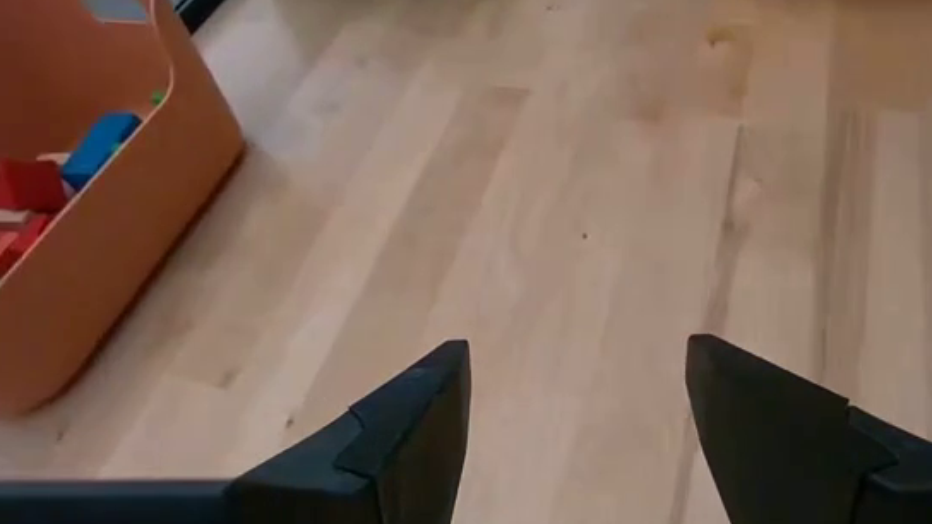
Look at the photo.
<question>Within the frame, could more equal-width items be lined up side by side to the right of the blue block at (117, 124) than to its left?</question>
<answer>yes</answer>
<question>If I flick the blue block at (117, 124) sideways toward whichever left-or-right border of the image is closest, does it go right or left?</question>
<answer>left</answer>
